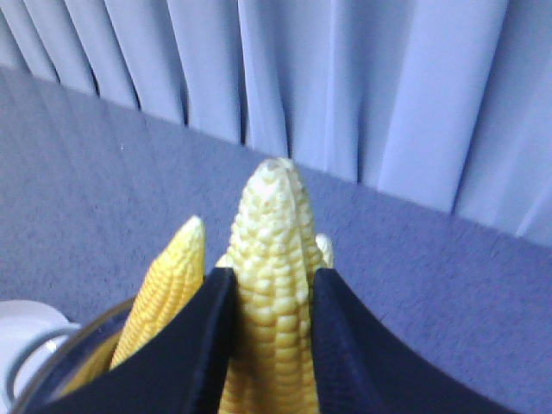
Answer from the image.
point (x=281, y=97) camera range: 623 millimetres
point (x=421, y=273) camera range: 498 millimetres
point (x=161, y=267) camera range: 290 millimetres
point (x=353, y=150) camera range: 596 millimetres
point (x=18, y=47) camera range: 1002 millimetres
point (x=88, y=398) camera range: 60 millimetres
